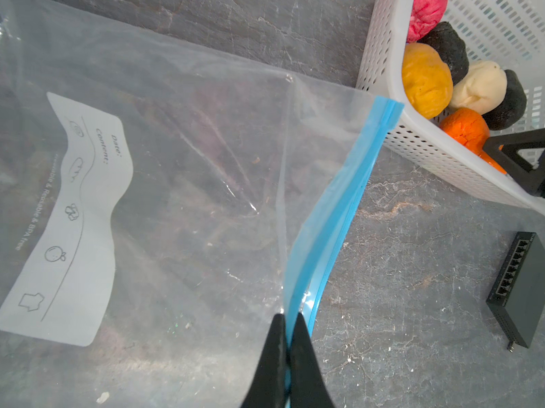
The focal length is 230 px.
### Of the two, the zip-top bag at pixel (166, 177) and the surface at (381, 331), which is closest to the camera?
The zip-top bag at pixel (166, 177)

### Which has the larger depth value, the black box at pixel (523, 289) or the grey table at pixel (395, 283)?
The black box

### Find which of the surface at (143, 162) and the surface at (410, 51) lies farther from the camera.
The surface at (410, 51)

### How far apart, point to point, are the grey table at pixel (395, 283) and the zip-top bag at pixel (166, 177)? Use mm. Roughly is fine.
Approx. 300 mm

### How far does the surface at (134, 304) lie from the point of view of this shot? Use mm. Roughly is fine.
Approx. 199 mm

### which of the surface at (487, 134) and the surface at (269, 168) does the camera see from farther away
The surface at (487, 134)

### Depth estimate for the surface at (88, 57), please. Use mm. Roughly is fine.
Approx. 193 mm

